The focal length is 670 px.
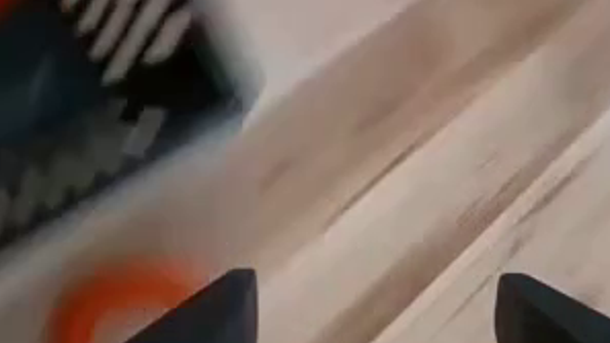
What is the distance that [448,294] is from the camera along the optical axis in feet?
0.81

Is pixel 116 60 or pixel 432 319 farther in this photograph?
pixel 432 319

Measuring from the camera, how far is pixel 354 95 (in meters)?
0.23

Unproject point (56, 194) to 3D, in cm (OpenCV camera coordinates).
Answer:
(-5.2, 0.5, 14.1)

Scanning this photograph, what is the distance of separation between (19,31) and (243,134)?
0.07 meters

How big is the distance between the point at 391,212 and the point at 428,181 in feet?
0.07

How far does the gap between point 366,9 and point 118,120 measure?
0.10m

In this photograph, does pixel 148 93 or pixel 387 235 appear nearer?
pixel 148 93

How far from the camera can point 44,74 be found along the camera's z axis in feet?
0.57

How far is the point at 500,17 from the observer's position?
25.8cm

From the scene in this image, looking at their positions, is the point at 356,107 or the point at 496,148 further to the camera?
the point at 496,148

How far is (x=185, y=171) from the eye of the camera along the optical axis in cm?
19.7

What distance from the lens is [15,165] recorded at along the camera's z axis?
0.17 m

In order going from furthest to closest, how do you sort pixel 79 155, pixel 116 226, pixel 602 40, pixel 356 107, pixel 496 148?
pixel 602 40 > pixel 496 148 > pixel 356 107 > pixel 116 226 > pixel 79 155

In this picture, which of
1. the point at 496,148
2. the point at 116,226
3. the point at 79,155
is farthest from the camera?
the point at 496,148

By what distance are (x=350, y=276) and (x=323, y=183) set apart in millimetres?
33

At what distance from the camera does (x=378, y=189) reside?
0.23 m

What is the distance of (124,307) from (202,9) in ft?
0.30

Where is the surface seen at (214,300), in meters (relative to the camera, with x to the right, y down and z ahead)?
(-0.012, 0.018, 0.091)

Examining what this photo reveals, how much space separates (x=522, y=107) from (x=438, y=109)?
45 millimetres

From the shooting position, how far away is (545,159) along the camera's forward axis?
272mm

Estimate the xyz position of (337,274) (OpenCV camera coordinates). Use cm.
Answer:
(1.1, 3.5, 22.3)

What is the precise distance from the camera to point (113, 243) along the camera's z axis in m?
0.19
